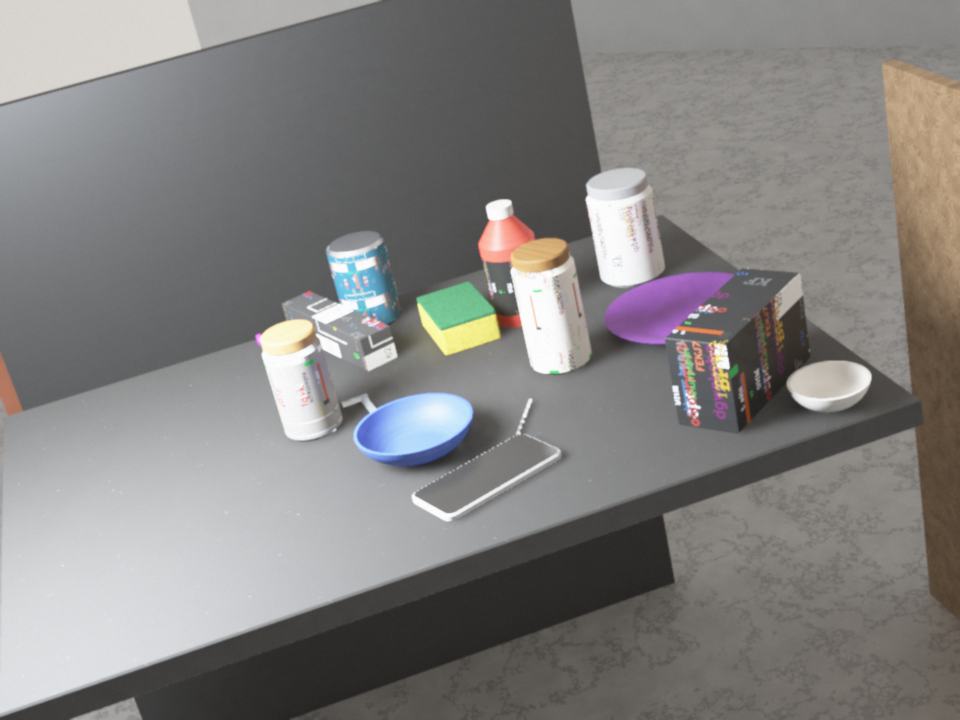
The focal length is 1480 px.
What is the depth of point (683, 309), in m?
1.740
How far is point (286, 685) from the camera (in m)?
2.467
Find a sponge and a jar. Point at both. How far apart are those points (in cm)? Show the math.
Sponge: pixel (458, 318), depth ≈ 176.4 cm
Jar: pixel (301, 380), depth ≈ 160.5 cm
Difference in the image plane ≈ 18.2 cm
Depth difference = 176.4 − 160.5 = 15.9 cm
Distance = √(difference in the image plane² + depth difference²) = √(18.2² + 15.9²) = 24.2 cm
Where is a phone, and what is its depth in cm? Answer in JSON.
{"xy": [486, 477], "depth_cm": 147.7}
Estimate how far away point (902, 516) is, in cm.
265.2
